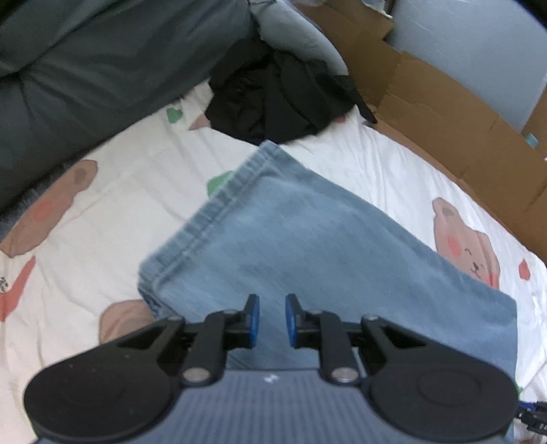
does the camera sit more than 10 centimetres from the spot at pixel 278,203 yes
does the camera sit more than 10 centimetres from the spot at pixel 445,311 yes
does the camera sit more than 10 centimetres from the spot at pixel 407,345 no
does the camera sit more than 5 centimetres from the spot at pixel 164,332 yes
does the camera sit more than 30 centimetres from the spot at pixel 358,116 yes
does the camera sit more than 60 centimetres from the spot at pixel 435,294 no
